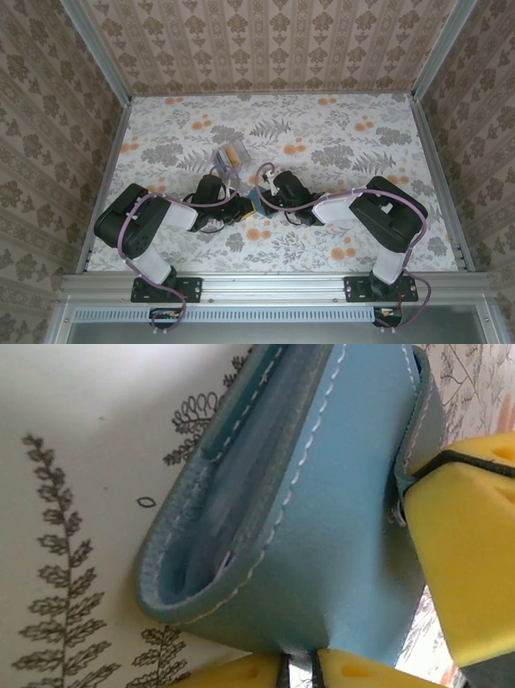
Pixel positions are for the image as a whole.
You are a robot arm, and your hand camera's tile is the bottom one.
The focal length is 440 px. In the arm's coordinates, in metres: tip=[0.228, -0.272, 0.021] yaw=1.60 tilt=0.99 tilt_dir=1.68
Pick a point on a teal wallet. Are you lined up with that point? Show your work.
Teal wallet: pixel (310, 493)
Going straight down, the gripper lands at: (299, 667)
Error right in the picture ≈ -0.007 m, ignoring height (the point only appears right of the landing spot because of the viewpoint)
Error up in the picture ≈ 0.043 m
Picture right, in the arm's axes = (cos(yaw), sin(yaw)) = (cos(1.60), sin(1.60)) = (-0.029, 1.000)
Picture up, in the arm's axes = (-sin(yaw), cos(yaw)) = (-1.000, -0.029)
Move = error right * picture right + error up * picture up = -0.007 * (-0.029, 1.000) + 0.043 * (-1.000, -0.029) = (-0.043, -0.008) m
New position = tip + move = (0.228, -0.272) + (-0.043, -0.008) = (0.185, -0.280) m
Length of the move = sqrt((-0.043)^2 + (-0.008)^2) = 0.044 m
Lined up (within 0.02 m)? 0.044 >= 0.02, so no
